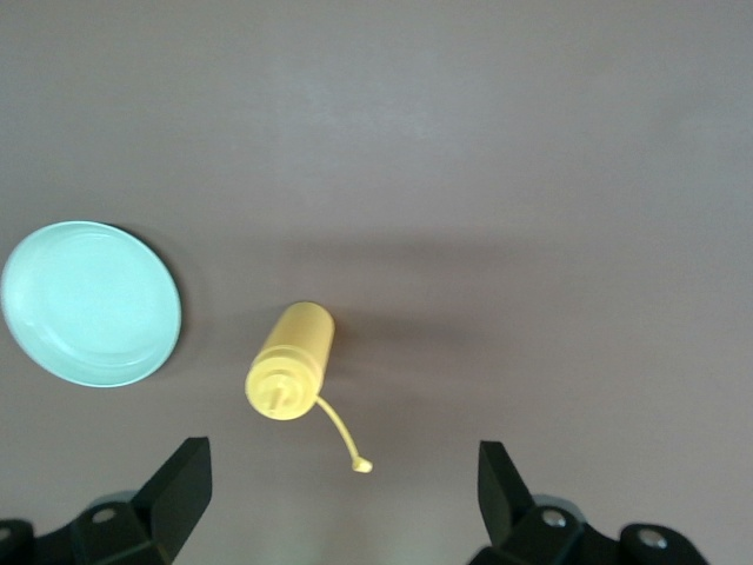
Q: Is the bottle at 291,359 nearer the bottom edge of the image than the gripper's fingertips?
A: No.
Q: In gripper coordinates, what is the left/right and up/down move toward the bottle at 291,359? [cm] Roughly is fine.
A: Move 6 centimeters left and 3 centimeters down.
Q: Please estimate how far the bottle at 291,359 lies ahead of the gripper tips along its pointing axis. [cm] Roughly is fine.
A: 22 centimeters ahead.
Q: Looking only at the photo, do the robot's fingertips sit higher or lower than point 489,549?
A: The robot's fingertips are higher in the photo.
